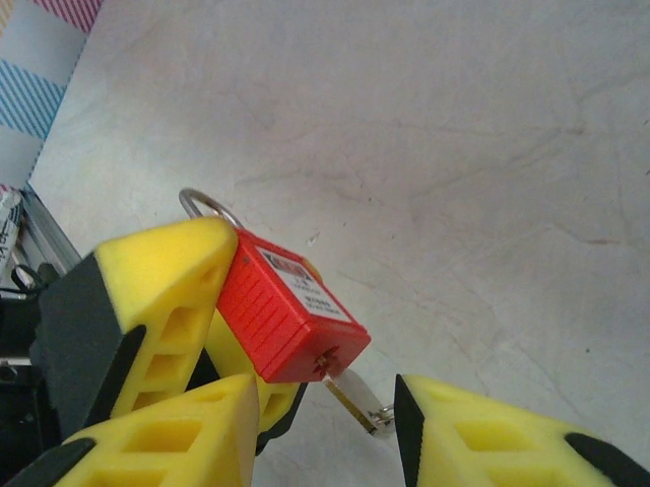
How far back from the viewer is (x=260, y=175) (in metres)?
0.308

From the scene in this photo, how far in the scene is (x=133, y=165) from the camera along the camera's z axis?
1.375 feet

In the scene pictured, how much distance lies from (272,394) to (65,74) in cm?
65.3

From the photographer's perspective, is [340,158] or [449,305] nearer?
[449,305]

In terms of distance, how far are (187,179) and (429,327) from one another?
0.834ft

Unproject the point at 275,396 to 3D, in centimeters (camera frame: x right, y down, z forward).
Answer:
(-1.7, 5.8, 15.1)

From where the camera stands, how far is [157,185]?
387 millimetres

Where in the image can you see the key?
(355, 390)

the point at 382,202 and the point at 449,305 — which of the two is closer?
the point at 449,305

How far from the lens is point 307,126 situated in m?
0.289

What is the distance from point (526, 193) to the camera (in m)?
0.198

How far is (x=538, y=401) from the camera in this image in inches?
7.06

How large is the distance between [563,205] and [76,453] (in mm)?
205

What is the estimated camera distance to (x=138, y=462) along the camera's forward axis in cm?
5.8

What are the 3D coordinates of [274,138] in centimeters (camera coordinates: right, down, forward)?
(-3.5, -8.2, 30.6)

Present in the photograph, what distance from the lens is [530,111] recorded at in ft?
0.668

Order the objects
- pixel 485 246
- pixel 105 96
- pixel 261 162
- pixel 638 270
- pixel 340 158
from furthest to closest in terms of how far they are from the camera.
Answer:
1. pixel 105 96
2. pixel 261 162
3. pixel 340 158
4. pixel 485 246
5. pixel 638 270

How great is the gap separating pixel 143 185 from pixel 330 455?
1.019 ft
